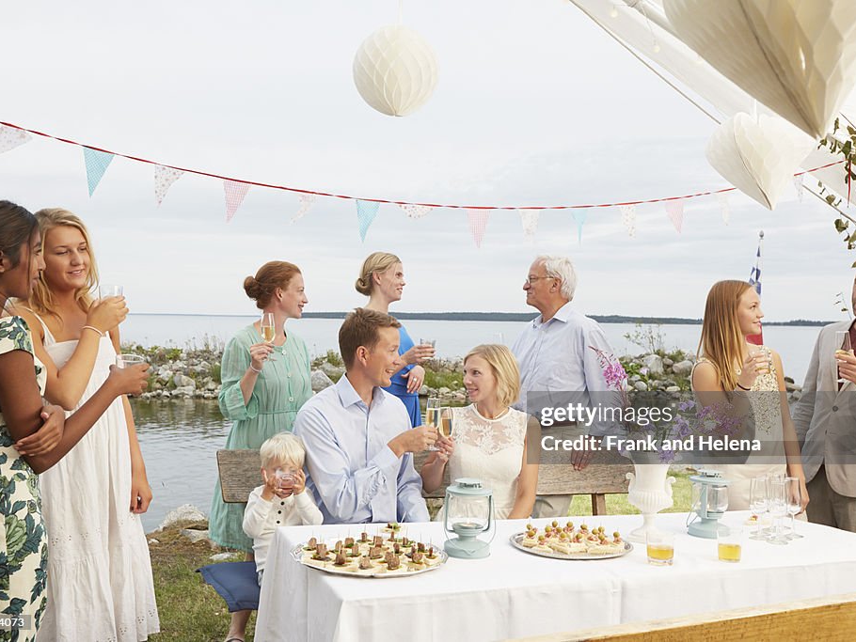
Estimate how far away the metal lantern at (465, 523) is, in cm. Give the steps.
Edges: (467, 477), (470, 559)
Real size ~ 21.5 cm
Apparent size = sqrt((470 - 467)**2 + (559 - 477)**2) = 82 px
Focal length ~ 820 px
Distance = focal length * real size / apparent size = 820 * 21.5 / 82 = 215.0 cm
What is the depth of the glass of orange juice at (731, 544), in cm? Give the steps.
Edges: (730, 526), (730, 562)
Real size ~ 9.7 cm
Apparent size = 562 - 526 = 36 px
Distance = focal length * real size / apparent size = 820 * 9.7 / 36 = 220.9 cm
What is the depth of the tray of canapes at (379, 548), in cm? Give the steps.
Edges: (295, 558), (439, 547)
Real size ~ 35.3 cm
Apparent size = sqrt((439 - 295)**2 + (558 - 547)**2) = 144 px
Distance = focal length * real size / apparent size = 820 * 35.3 / 144 = 201.0 cm
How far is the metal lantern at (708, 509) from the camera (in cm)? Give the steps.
Edges: (708, 471), (707, 538)
Real size ~ 20.3 cm
Apparent size = sqrt((708 - 707)**2 + (538 - 471)**2) = 67 px
Distance = focal length * real size / apparent size = 820 * 20.3 / 67 = 248.4 cm
